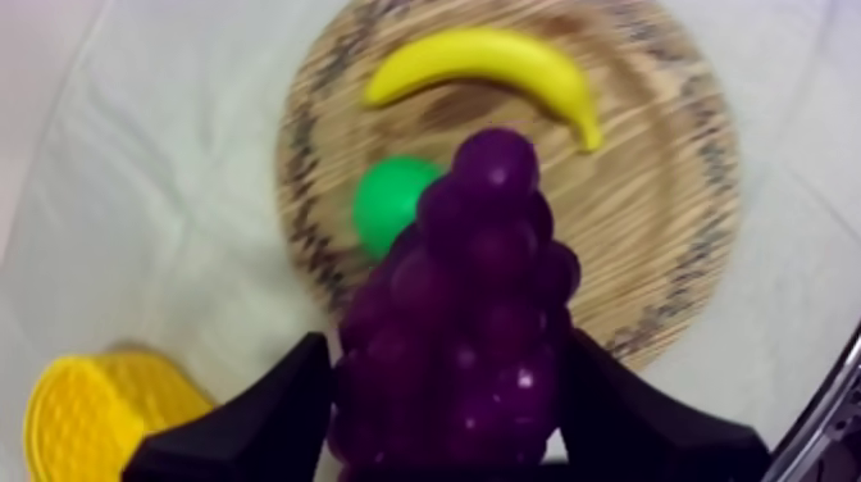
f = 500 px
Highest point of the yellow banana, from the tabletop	4 cm
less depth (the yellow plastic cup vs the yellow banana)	the yellow banana
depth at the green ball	28 cm
